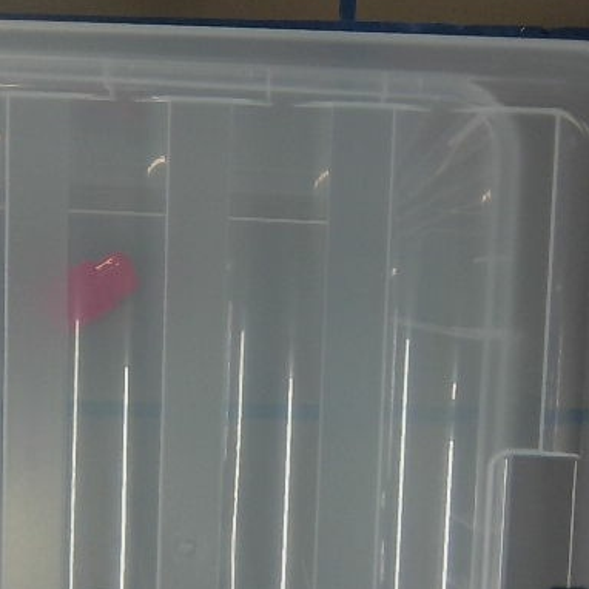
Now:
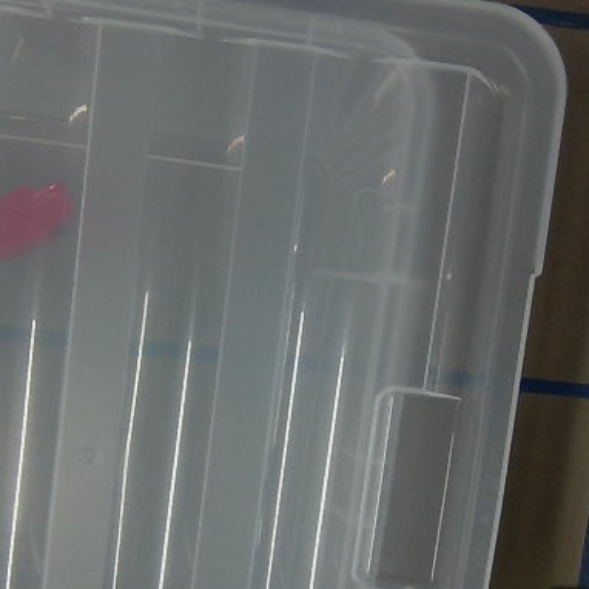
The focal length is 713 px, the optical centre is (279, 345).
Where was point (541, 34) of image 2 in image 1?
out of view
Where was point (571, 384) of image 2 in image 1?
out of view
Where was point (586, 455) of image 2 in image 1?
out of view
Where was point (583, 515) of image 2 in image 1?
out of view
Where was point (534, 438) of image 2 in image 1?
out of view
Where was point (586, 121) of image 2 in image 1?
out of view
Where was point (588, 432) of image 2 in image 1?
out of view
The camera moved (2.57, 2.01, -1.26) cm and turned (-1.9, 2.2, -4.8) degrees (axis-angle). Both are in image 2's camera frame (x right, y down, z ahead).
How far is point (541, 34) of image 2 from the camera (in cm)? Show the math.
Match in image 1: out of view, so can't triangulate
Depth by eye ≈ 26.7 cm
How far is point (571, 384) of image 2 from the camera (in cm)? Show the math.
Match in image 1: out of view, so can't triangulate
Depth by eye ≈ 48.0 cm
